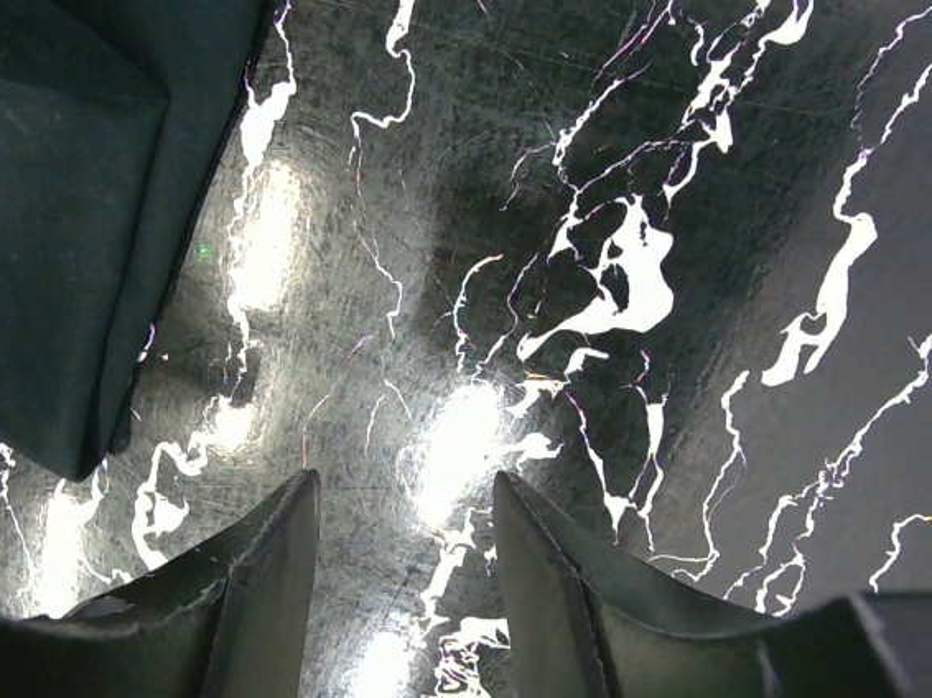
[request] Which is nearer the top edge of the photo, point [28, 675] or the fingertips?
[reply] The fingertips.
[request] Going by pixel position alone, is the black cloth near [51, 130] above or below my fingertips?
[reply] Above.
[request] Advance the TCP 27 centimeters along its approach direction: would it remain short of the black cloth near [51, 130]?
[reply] No.
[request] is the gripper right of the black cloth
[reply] Yes.
